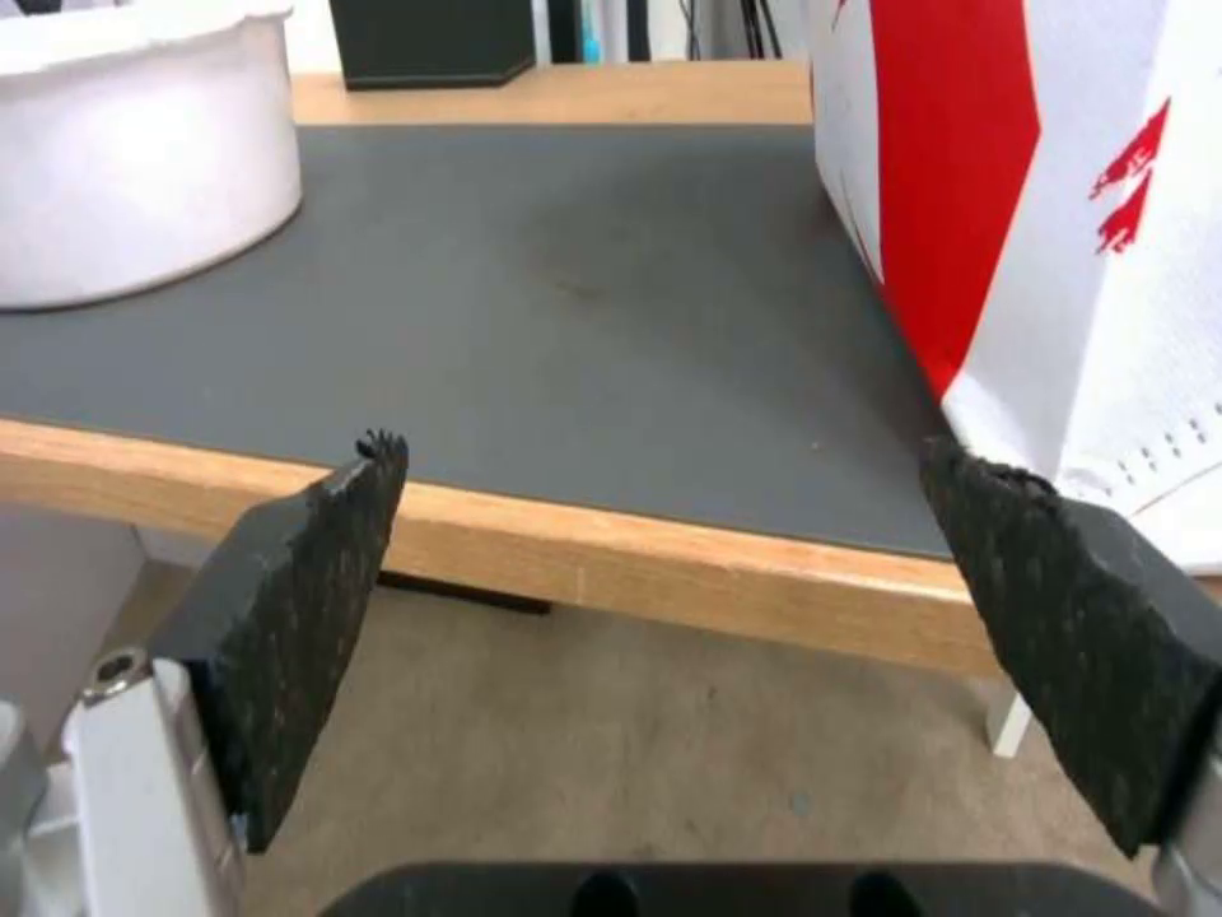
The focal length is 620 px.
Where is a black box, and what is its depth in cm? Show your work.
Location: (396, 42)
Edge pixels: (339, 44), (533, 44)
Apparent span = 533 − 339 = 194 px
Physical span ≈ 22.5 cm
Depth = focal length × physical span ÷ apparent span = 620 × 22.5 ÷ 194 = 71.9 cm
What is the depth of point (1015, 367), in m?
0.164
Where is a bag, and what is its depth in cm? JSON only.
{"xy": [1020, 154], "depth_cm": 14.8}
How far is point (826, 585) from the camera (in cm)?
18.7
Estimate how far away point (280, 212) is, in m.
0.388
